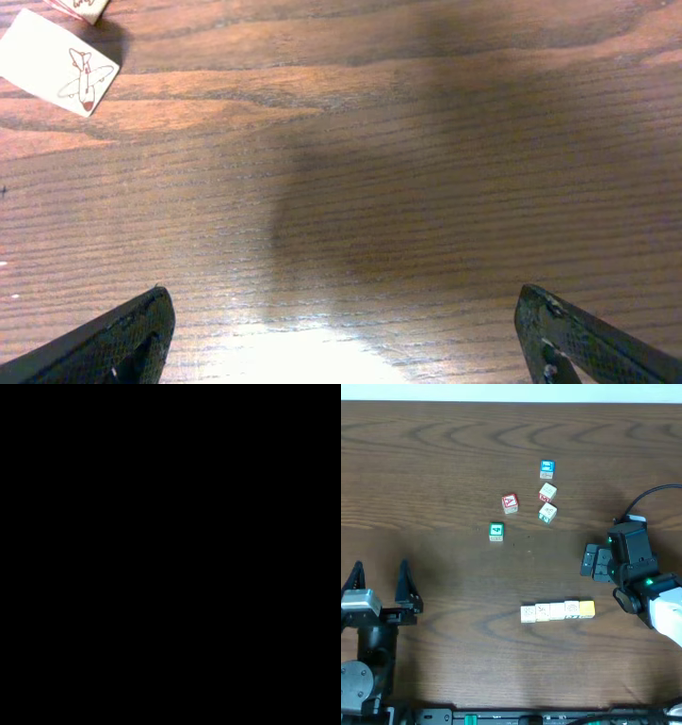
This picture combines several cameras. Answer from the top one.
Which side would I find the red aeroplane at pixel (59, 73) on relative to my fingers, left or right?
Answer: Aligning the TCP with the red aeroplane at pixel (59, 73) requires a shift to the left.
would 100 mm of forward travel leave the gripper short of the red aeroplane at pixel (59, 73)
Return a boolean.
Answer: false
